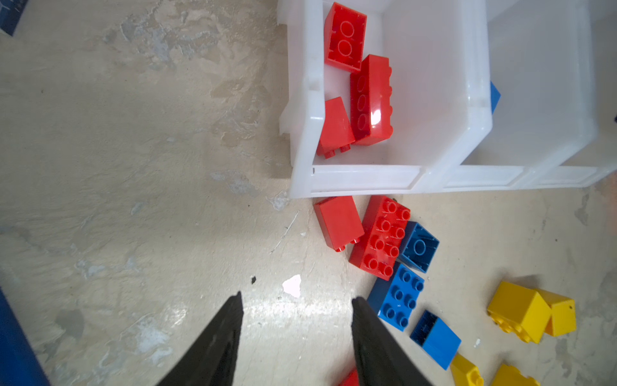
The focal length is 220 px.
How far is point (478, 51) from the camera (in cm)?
14.8
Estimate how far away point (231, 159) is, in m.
0.178
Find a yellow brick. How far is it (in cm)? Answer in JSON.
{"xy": [519, 310], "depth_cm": 22.4}
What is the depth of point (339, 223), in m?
0.185
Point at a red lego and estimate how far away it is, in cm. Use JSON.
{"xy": [371, 90], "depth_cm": 17.7}
